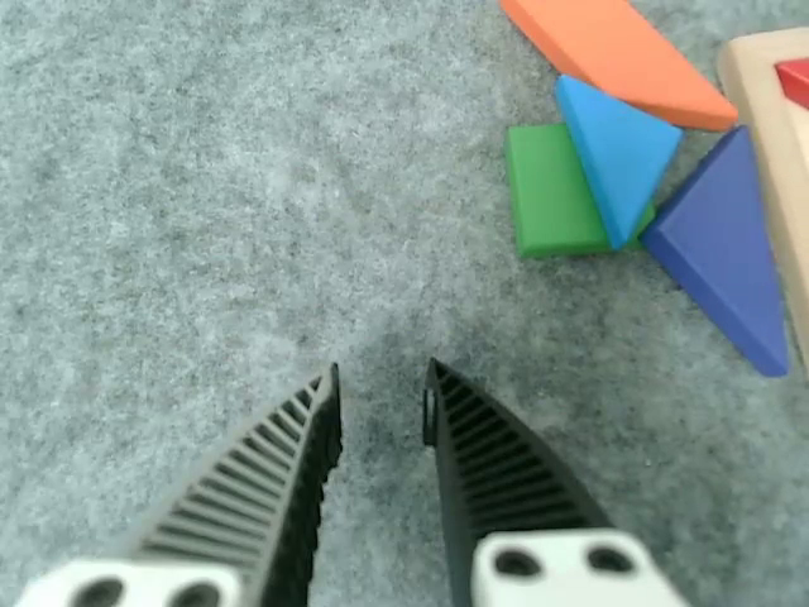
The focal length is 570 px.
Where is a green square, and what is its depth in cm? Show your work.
Position in the image: (551, 189)
Edge pixels: (549, 125), (565, 253)
Span in the image = sqrt((565 - 549)**2 + (253 - 125)**2) = 129 px
Physical span ~ 3.4 cm
Depth = focal length * physical span / span in the image = 570 * 3.4 / 129 = 15.0 cm
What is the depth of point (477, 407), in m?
0.113
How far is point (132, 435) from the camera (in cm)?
14.6
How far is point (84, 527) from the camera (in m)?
0.141
